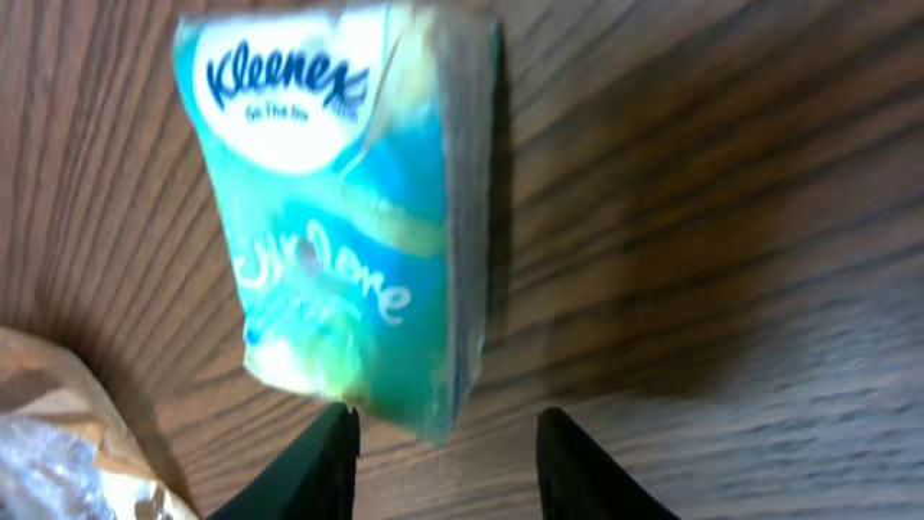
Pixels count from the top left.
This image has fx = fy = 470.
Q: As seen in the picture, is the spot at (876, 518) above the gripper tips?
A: no
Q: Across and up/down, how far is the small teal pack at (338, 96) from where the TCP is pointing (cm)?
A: left 1.7 cm, up 6.4 cm
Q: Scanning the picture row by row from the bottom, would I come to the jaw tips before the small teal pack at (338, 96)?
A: yes
